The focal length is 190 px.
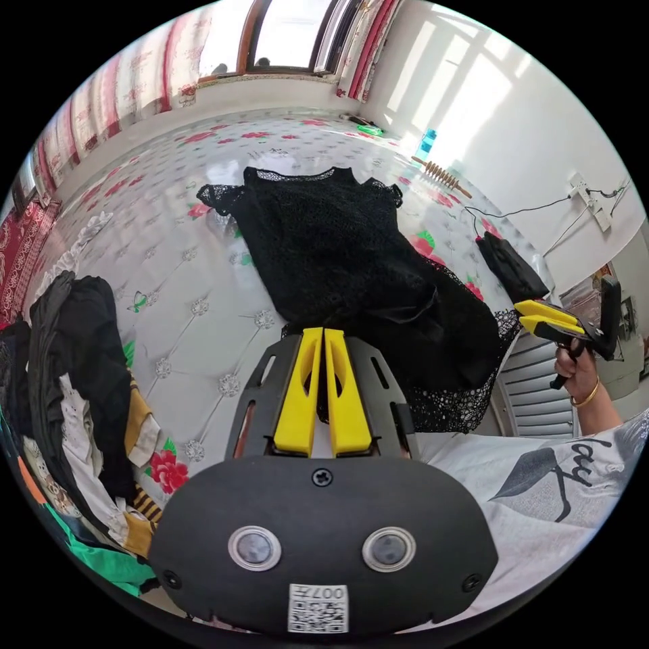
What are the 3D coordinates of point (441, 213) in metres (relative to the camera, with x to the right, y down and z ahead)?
(0.420, -0.427, 0.546)

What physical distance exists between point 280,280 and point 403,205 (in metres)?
0.487

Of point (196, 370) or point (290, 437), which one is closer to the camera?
point (290, 437)

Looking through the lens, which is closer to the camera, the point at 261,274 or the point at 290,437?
the point at 290,437

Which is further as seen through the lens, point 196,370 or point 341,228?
point 341,228

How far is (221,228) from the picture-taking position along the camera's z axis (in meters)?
0.341

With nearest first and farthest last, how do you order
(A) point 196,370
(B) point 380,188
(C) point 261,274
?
(A) point 196,370 → (C) point 261,274 → (B) point 380,188

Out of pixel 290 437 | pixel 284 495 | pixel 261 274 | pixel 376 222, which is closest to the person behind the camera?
pixel 284 495

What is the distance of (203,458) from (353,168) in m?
0.892

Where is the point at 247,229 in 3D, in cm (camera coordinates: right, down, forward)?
(-15.9, -20.2, 33.1)

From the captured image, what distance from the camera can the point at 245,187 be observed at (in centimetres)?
36.0

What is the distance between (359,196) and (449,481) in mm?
585

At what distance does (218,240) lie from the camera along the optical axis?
12.93 inches

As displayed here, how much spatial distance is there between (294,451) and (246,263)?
336 millimetres

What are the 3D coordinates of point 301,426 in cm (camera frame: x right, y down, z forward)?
(-0.9, 3.6, 6.6)

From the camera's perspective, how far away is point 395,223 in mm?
368

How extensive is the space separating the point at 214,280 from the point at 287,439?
32.4 cm

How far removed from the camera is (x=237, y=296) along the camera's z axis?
294mm

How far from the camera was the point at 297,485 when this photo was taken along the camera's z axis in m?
0.044

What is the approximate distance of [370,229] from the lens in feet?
1.191

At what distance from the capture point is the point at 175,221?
0.329 metres

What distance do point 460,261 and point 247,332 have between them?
57.7 centimetres

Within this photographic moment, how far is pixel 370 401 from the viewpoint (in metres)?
0.076
